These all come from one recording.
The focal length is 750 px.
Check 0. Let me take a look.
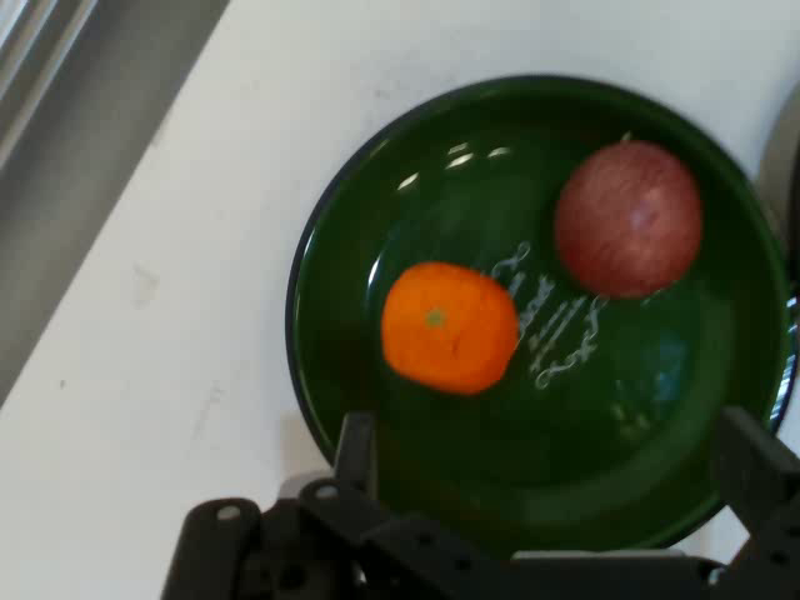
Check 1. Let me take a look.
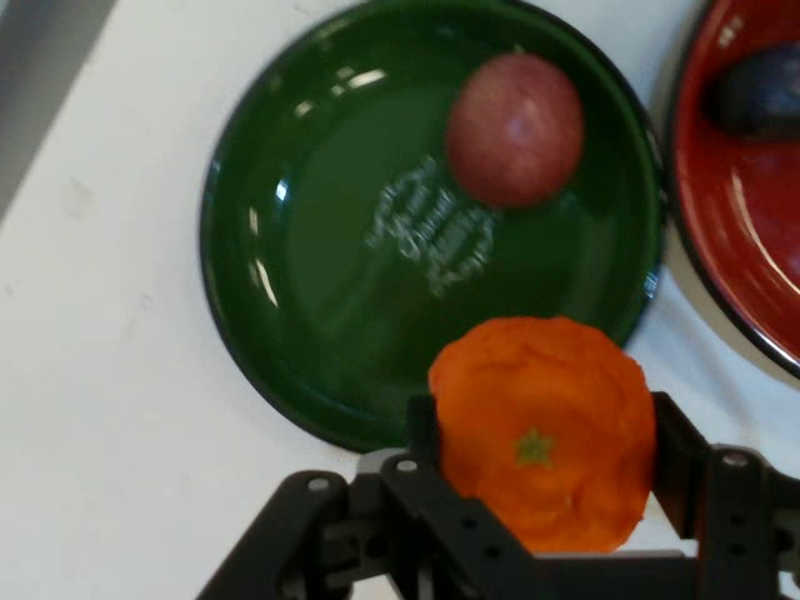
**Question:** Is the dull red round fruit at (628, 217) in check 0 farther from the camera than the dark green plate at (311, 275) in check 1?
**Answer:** nope

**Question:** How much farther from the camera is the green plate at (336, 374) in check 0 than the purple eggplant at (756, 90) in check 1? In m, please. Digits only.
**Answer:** 0.06

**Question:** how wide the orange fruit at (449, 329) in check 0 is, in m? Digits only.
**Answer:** 0.06

